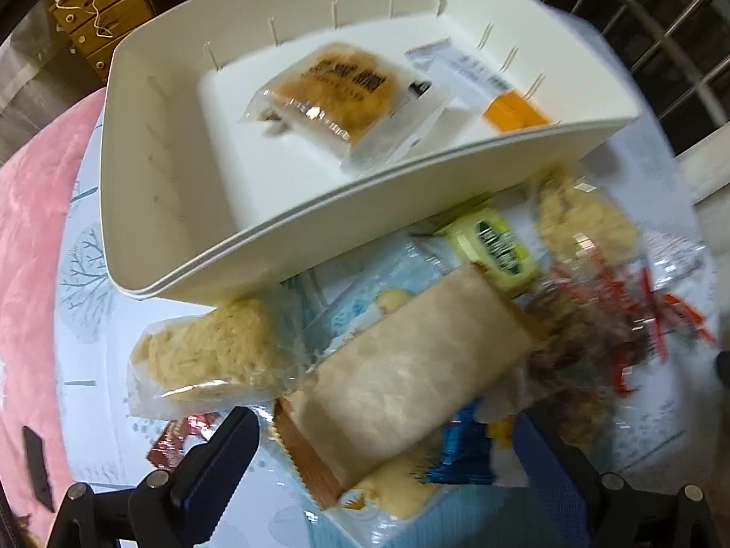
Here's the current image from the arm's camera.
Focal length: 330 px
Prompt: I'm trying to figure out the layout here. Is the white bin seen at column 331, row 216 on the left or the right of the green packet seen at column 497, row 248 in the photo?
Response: left

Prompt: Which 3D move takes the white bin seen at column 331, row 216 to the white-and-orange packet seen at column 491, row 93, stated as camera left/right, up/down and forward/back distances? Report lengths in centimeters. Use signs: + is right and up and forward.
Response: 10.5, 13.3, 7.2

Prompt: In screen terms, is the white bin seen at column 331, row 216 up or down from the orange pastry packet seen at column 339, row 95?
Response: down

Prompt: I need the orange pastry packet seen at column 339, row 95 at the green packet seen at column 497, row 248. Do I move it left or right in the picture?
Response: right

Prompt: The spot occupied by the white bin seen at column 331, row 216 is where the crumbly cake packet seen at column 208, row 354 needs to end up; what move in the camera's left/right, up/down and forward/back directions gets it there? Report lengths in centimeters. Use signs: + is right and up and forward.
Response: 6.3, 5.8, -1.6

